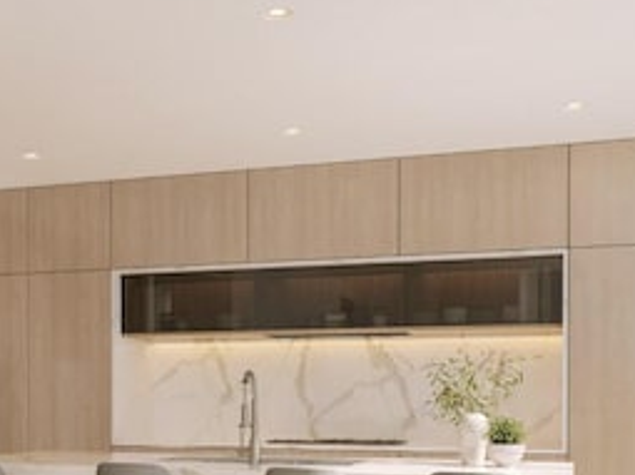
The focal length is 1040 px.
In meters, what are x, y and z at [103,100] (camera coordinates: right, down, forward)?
(-1.06, -0.67, 5.13)

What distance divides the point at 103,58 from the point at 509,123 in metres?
2.30

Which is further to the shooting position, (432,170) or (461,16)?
(432,170)

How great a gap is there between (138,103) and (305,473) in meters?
2.19

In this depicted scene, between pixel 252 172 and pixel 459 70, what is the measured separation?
7.19 ft

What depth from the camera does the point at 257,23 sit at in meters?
4.13

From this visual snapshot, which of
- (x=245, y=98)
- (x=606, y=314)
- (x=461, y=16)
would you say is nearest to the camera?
(x=461, y=16)

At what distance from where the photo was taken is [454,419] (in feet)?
19.5

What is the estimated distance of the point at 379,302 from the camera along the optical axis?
635cm

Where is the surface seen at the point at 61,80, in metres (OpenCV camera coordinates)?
(-1.19, -0.72, 4.79)

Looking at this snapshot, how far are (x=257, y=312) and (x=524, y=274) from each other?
5.37ft

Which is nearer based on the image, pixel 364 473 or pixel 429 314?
pixel 364 473

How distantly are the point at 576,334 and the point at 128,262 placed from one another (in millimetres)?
2865

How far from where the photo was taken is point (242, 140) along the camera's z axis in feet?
19.6

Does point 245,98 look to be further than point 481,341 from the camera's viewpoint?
No

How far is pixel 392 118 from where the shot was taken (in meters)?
5.56

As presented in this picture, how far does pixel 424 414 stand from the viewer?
21.0 feet

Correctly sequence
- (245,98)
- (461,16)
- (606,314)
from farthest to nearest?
(606,314)
(245,98)
(461,16)

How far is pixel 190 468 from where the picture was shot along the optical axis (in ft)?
14.1

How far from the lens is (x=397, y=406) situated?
254 inches

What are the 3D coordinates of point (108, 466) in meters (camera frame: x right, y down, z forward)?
(-0.86, 0.94, 4.14)

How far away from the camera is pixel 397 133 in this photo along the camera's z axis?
587 cm

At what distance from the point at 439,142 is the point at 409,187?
400mm
